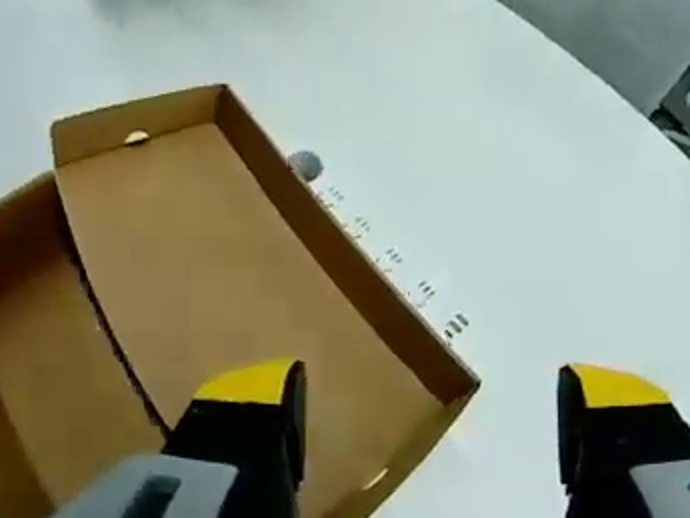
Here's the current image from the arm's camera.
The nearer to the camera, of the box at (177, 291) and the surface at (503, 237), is the box at (177, 291).
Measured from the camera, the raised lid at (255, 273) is 278 mm away.
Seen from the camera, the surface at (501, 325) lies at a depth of 362 mm.
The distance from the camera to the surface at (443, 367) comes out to 255 mm.
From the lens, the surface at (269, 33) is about 503 mm away.
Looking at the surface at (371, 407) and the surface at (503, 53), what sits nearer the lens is the surface at (371, 407).
